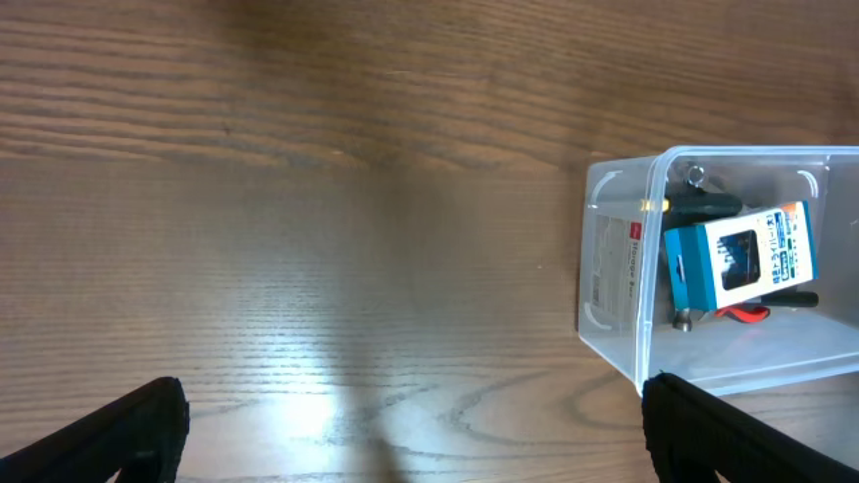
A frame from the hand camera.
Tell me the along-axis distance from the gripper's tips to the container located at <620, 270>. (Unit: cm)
21.9 cm
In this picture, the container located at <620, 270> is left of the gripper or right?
right
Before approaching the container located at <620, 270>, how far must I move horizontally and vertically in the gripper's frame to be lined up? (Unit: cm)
right 14.4 cm, then down 9.3 cm
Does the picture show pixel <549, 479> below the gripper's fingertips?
yes
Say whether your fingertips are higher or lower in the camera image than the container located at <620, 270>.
lower
